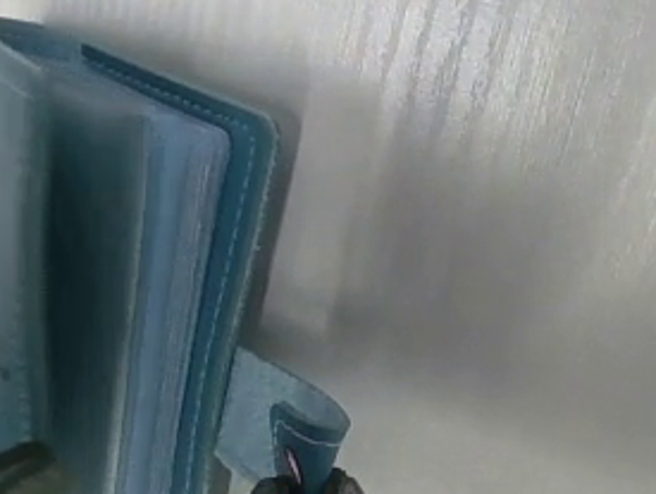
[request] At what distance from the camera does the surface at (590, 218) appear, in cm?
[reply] 13.5
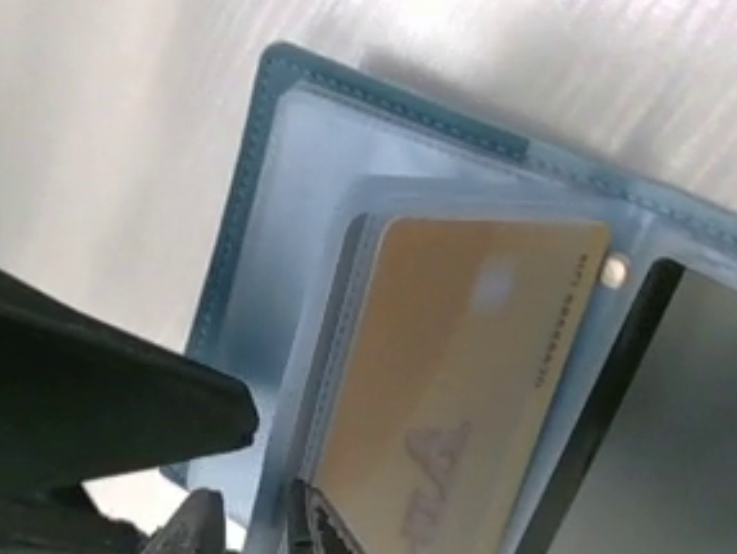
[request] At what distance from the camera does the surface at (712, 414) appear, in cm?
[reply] 17.1
